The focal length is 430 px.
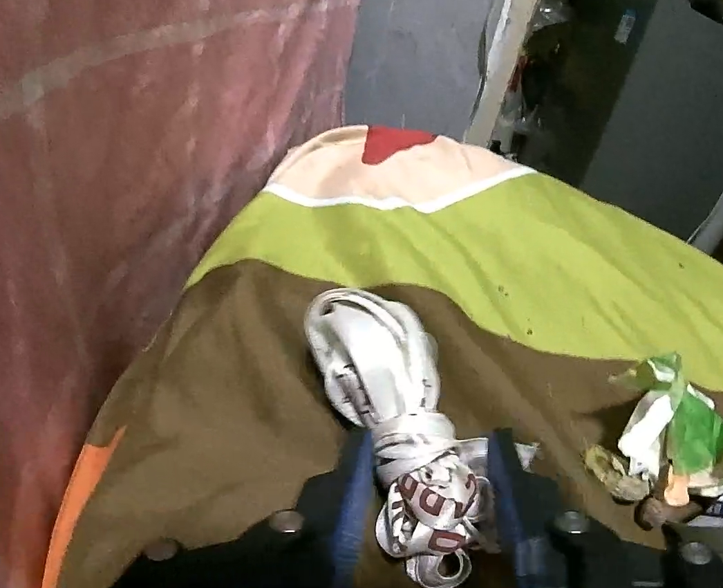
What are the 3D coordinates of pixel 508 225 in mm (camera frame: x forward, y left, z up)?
(230, -82, 40)

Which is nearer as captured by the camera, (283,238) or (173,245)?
(283,238)

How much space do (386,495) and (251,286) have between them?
0.091m

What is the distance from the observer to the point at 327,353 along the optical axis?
123mm

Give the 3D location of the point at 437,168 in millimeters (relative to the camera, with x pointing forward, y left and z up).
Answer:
(263, -47, 82)

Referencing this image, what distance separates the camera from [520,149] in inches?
57.42

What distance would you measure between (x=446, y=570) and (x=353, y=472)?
0.122 ft

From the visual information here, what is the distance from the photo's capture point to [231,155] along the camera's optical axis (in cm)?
25.5

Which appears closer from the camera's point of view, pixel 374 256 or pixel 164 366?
pixel 164 366

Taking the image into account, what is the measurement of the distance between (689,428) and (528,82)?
61.60 inches

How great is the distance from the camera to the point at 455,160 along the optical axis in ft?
0.899

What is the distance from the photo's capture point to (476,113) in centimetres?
61.0

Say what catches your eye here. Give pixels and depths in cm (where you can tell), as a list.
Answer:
- coloured cloth [493,269]: 20.7 cm
- pink cloth [79,144]

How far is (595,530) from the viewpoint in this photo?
0.208 feet

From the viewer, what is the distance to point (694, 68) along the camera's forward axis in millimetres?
711

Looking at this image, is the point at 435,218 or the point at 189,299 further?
the point at 435,218

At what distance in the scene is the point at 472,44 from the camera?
0.538 meters

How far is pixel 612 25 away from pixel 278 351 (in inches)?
48.34
